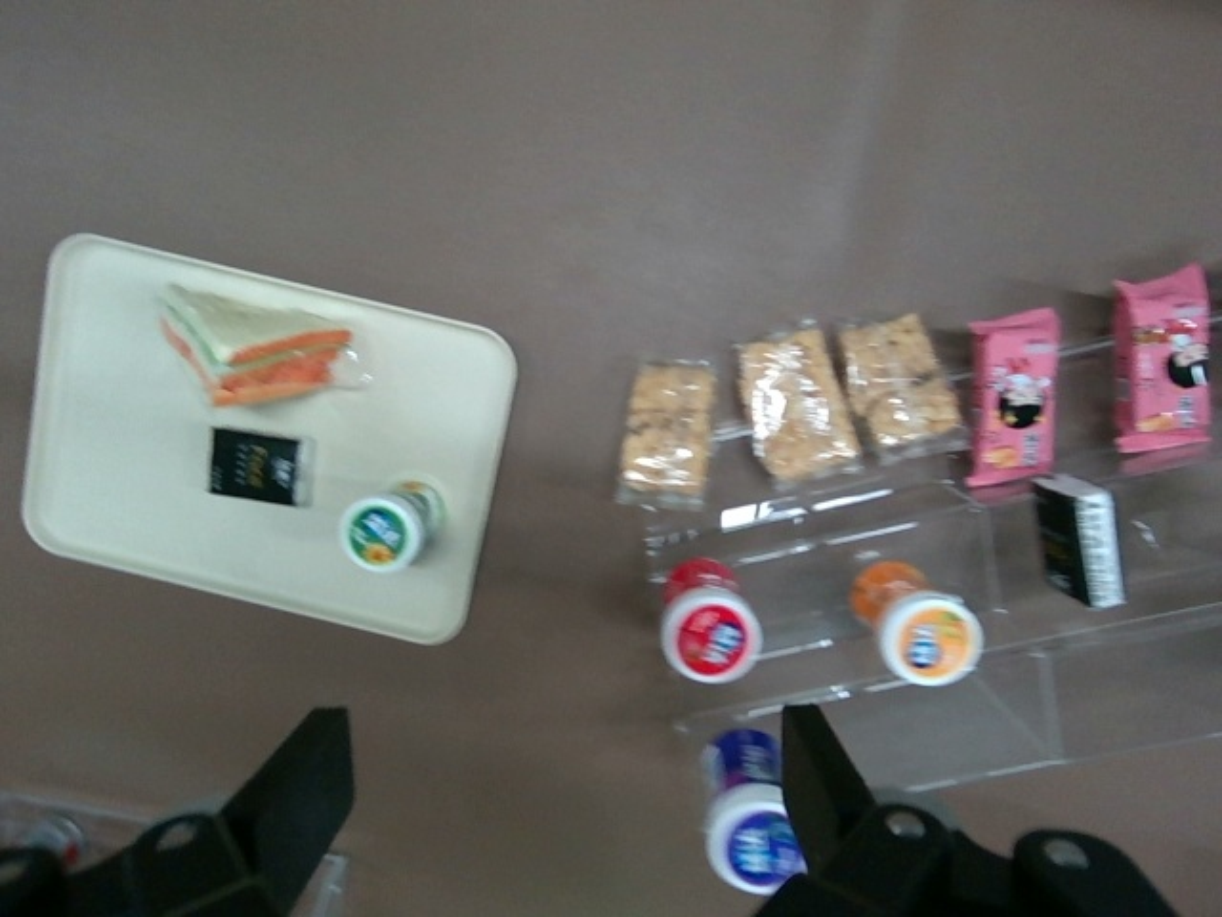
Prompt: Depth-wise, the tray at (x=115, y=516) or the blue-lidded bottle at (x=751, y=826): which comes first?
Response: The blue-lidded bottle.

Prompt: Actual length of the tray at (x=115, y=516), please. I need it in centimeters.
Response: 38.7 cm.

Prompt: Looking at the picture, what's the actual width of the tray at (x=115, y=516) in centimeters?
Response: 27.0 cm.

